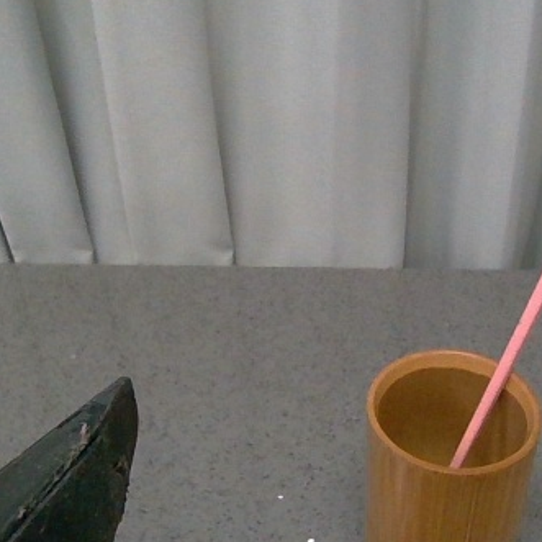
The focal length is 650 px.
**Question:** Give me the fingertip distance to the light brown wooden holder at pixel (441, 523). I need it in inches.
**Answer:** The distance separating the light brown wooden holder from the fingertips is 8.8 inches.

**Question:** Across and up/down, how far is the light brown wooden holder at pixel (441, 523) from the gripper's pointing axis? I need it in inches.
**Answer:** In the end effector's frame, pointing the fingers straight at the light brown wooden holder at pixel (441, 523) calls for a shift of 1.5 inches right and 7.3 inches down.

